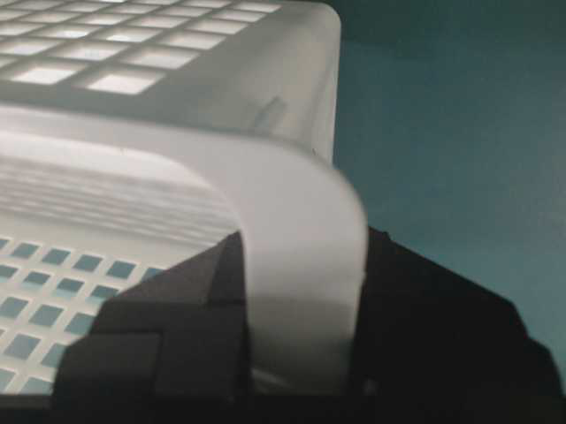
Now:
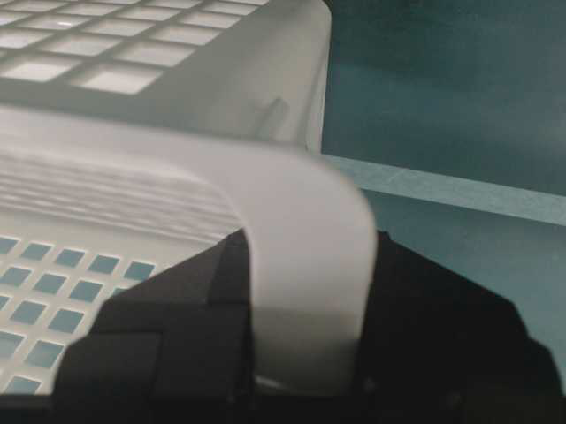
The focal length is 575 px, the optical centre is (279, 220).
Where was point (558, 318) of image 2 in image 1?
out of view
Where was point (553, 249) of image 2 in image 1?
out of view
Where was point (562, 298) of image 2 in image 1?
out of view
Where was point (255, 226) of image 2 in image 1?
moved
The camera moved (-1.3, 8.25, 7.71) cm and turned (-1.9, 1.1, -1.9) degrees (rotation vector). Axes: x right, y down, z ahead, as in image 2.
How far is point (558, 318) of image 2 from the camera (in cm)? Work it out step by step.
In image 1: out of view, so can't triangulate
Depth ≈ 21.6 cm
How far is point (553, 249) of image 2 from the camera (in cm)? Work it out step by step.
In image 1: out of view, so can't triangulate
Depth ≈ 20.1 cm
